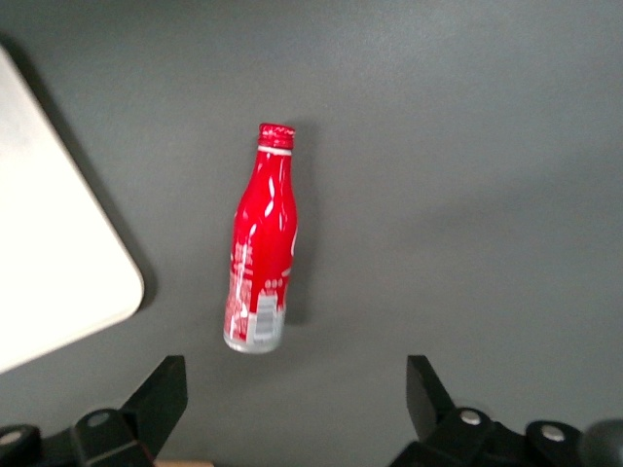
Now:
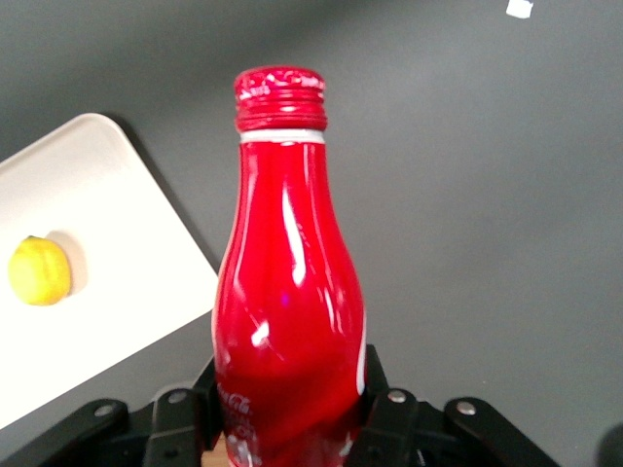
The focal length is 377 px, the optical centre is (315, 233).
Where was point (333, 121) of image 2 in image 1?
[315, 71]
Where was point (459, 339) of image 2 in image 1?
[461, 387]
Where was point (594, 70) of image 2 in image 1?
out of view
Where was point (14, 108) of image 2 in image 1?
out of view
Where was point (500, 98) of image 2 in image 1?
[565, 60]
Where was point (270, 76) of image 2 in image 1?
moved
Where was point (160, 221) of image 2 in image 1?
[63, 192]
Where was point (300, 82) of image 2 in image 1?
moved
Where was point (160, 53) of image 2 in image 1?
out of view
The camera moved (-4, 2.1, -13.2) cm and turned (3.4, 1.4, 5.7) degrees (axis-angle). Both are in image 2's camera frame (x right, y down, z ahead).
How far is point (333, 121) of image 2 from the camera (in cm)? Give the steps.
In image 1: (315, 71)
Lens distortion: small
Corrected for the turn = (315, 71) rotated by (-3.4, -1.4, -5.7) degrees = (291, 98)
Disparity in x = 291 − 333 = -42 px
Pixels from centre = 291 − 315 = -24 px
Depth = (focal length × move right − pixels from centre × move ahead) / disparity = (377 × (-4) − (-24) × (-13.2)) / (-42) = (-1508 − 316.8) / (-42) = -1824.8 / (-42) = 43.4 cm
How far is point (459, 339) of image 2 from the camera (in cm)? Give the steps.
In image 1: (461, 387)
Lens distortion: small
Corrected for the turn = (461, 387) rotated by (-3.4, -1.4, -5.7) degrees = (470, 397)
Disparity in y = 397 − 339 = 58 px
Pixels from centre = 397 − 233 = 164 px
Depth = (focal length × move down − pixels from centre × move ahead) / disparity = (377 × 2.1 − 164 × (-13.2)) / 58 = (791.7 − (-2164.8)) / 58 = 2956.5 / 58 = 51.0 cm
